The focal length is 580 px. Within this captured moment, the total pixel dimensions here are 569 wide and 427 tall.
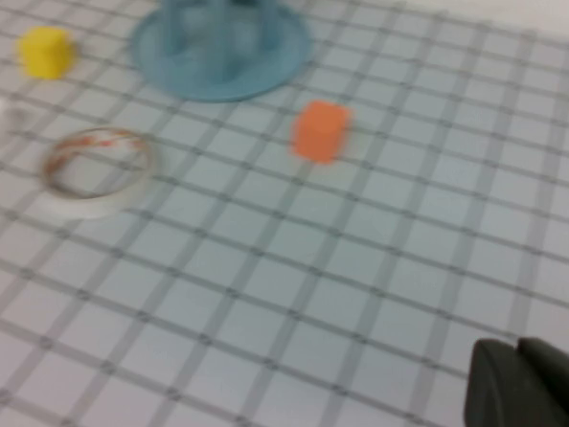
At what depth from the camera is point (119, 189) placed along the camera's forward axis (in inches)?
18.65

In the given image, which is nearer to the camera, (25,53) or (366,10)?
(25,53)

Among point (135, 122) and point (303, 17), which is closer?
point (135, 122)

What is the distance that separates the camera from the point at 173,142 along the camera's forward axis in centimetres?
51.4

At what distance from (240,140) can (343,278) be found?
0.555 feet

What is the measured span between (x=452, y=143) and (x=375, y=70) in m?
0.120

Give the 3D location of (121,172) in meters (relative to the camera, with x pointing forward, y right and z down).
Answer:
(0.487, -0.137, -0.034)

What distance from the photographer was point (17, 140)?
509 mm

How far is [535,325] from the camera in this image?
0.402m

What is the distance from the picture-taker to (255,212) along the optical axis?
0.461 m

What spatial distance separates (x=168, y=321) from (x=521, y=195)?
0.300m

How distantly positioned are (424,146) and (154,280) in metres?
0.262

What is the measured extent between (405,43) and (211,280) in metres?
0.353

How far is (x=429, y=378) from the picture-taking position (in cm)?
37.3

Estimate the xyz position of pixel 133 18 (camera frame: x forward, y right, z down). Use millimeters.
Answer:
(640, -165, -214)

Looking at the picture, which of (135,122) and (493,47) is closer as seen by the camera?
(135,122)

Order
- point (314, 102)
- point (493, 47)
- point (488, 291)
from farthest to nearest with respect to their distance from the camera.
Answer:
point (493, 47), point (314, 102), point (488, 291)

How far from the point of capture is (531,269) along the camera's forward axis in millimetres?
433

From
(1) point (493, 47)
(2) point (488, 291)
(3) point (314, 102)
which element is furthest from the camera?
(1) point (493, 47)

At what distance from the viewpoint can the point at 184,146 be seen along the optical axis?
509 mm

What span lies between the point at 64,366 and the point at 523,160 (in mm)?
401

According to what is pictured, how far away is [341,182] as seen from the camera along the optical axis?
0.484m

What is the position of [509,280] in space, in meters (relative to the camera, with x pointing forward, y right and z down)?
(0.426, 0.163, 0.049)
